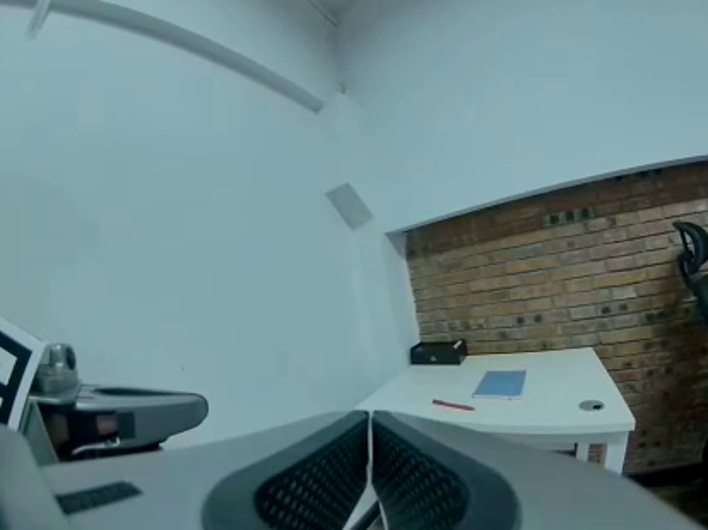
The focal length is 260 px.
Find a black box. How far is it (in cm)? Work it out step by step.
Position in the image: (436, 351)
Edge pixels: (411, 352), (466, 352)
Size in the image = 466 - 411 = 55 px
Actual size ~ 25.2 cm
Distance = focal length * actual size / size in the image = 260 * 25.2 / 55 = 119.1 cm
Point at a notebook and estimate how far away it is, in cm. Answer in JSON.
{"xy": [498, 385], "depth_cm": 78.1}
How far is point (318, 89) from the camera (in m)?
1.125
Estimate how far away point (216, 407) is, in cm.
64.1
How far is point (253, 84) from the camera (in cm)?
88.0
